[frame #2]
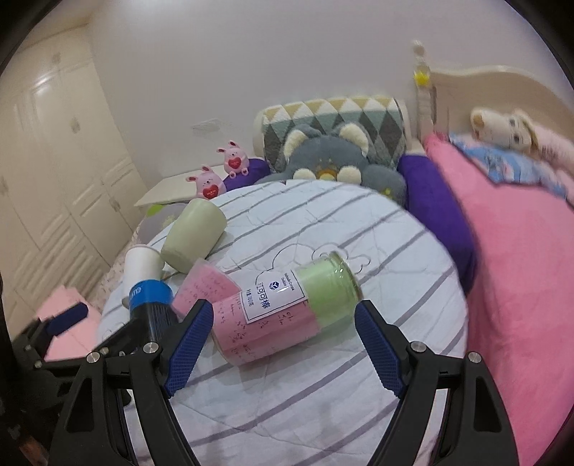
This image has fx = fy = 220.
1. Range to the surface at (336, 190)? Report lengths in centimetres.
39.1 cm.
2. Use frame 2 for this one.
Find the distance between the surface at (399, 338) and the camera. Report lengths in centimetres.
7.6 cm.
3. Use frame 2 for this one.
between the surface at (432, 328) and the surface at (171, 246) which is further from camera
The surface at (171, 246).
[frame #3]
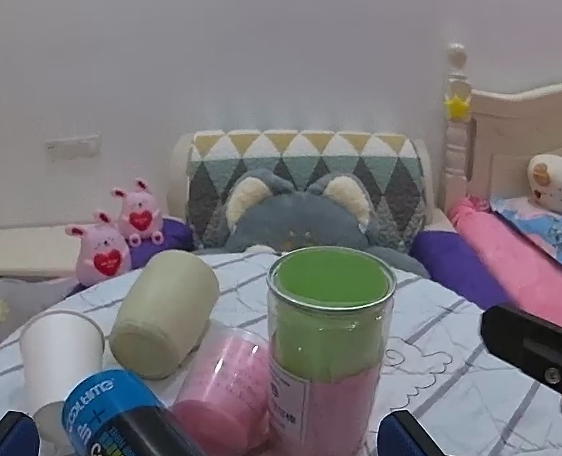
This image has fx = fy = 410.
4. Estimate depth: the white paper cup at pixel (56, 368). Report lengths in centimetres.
23.1 cm.
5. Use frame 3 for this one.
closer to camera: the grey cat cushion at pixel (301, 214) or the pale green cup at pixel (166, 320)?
The pale green cup.
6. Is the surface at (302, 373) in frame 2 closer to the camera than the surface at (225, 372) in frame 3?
Yes.
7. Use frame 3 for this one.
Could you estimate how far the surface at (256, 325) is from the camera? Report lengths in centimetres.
38.5 cm.
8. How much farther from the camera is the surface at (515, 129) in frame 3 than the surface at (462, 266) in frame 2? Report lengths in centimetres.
71.0 cm.
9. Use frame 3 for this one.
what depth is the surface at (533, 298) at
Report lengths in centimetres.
73.8 cm.
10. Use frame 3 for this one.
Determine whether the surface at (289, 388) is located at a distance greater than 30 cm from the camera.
No.
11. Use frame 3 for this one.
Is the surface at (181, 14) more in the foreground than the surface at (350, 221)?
No.
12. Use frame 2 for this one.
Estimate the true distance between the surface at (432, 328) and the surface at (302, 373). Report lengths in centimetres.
13.7 cm.
